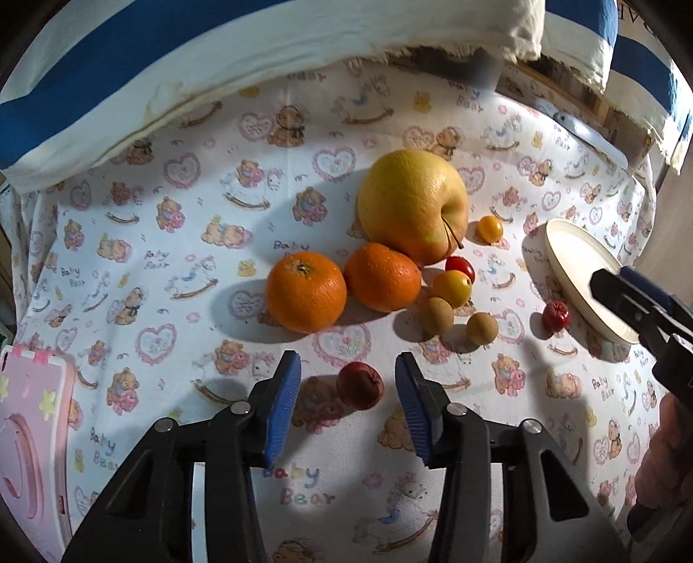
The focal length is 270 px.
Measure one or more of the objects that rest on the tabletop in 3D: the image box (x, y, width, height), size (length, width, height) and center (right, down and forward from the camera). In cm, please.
dark red round fruit: [336, 362, 48, 48]; [2.4, 2.1, 2.2]; [0.6, 5.7, 13.3] cm
yellow cherry tomato: [431, 270, 41, 39]; [2.8, 1.8, 2.8]; [7.2, 0.9, 17.9] cm

